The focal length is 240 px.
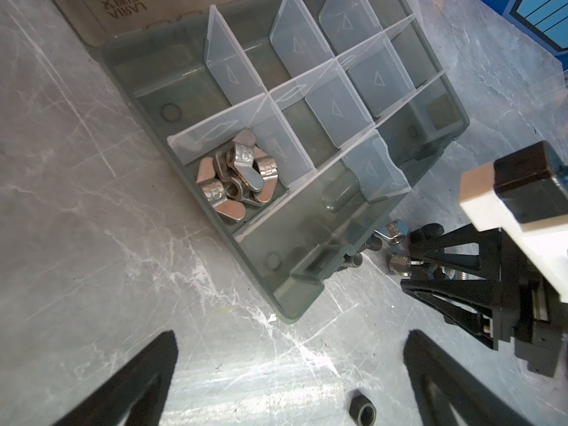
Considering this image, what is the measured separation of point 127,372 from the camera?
0.241 ft

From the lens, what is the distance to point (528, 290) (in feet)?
0.534

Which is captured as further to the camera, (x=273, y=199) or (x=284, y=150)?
(x=273, y=199)

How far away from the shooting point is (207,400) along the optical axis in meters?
0.179

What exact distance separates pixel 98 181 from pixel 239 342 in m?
0.151

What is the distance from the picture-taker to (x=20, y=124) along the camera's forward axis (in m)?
0.160

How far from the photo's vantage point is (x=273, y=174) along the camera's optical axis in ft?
0.657

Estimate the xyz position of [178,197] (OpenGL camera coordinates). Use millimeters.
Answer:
(-82, 11, -189)

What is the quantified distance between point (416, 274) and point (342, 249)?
128 mm

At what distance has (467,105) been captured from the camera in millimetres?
360

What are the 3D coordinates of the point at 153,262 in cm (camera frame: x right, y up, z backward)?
(-9.4, -3.3, -17.8)

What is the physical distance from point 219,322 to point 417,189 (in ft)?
0.865

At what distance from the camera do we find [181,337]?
178mm

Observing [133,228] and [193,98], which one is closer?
[133,228]

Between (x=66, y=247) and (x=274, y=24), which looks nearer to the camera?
(x=66, y=247)

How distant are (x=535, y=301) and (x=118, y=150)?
30.8 cm

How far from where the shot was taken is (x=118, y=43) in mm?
143

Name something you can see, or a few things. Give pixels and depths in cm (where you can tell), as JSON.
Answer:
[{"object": "smoky-grey organizer box", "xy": [133, 92]}, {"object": "black nut", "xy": [362, 413], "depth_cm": 21.6}]
